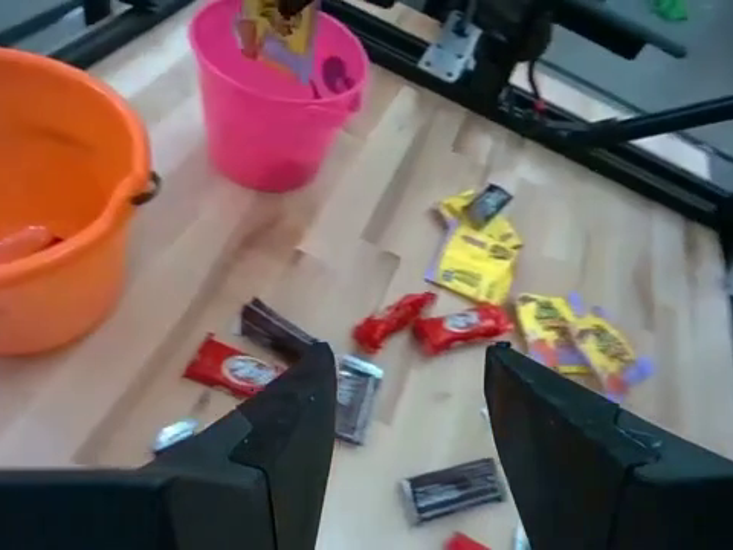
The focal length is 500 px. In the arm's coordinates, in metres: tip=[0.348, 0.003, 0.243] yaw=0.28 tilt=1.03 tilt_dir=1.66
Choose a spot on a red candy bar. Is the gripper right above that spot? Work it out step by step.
Red candy bar: at (374, 329)
Spot straight below the gripper: (262, 548)
Offset right in the picture ≈ 0.065 m
Offset up in the picture ≈ 0.153 m
Picture right, in the arm's axes = (cos(yaw), sin(yaw)) = (cos(0.28), sin(0.28)) = (0.961, 0.276)
Picture up, in the arm's axes = (-sin(yaw), cos(yaw)) = (-0.276, 0.961)
Move = offset right × picture right + offset up × picture up = 0.065 × (0.961, 0.276) + 0.153 × (-0.276, 0.961) = (0.020, 0.165) m
Target = tip + move = (0.348, 0.003) + (0.020, 0.165) = (0.368, 0.168) m
Distance to move = √(0.020² + 0.165²) = 0.166 m
Lined up (within 0.02 m)? 0.166 ≥ 0.02, so no
